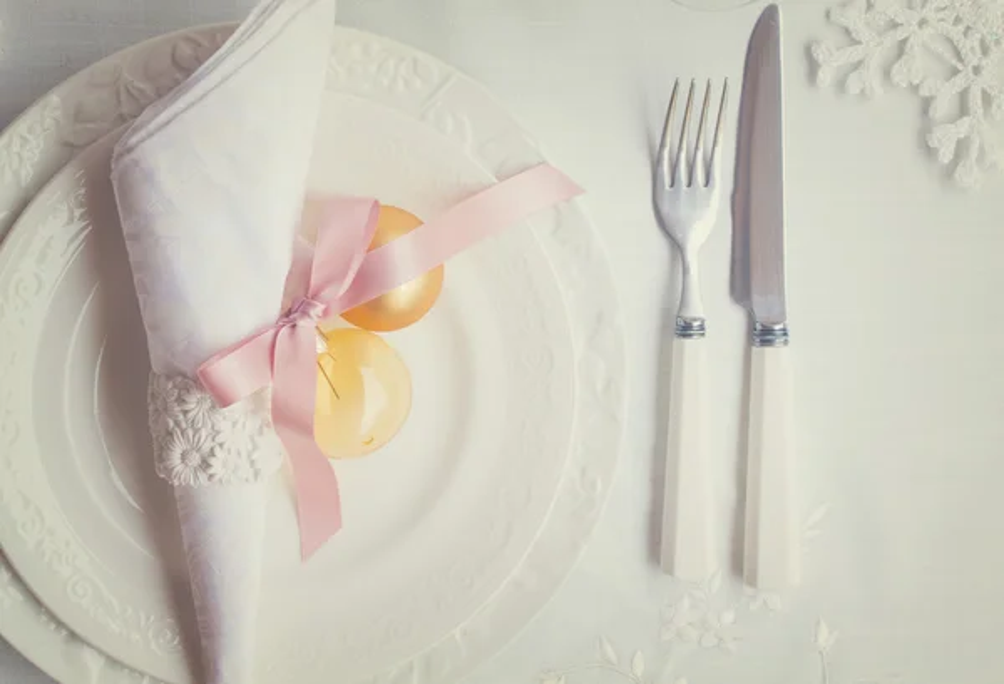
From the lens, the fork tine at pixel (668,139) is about 45.3cm away.
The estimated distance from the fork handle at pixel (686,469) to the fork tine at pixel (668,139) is 13.0cm.
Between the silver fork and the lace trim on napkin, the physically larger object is the silver fork.
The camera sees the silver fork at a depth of 44.8cm.
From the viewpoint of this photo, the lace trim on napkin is 39.2cm away.
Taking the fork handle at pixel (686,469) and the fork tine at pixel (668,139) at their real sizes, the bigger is the fork handle.
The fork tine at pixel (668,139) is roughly 0.3cm across.
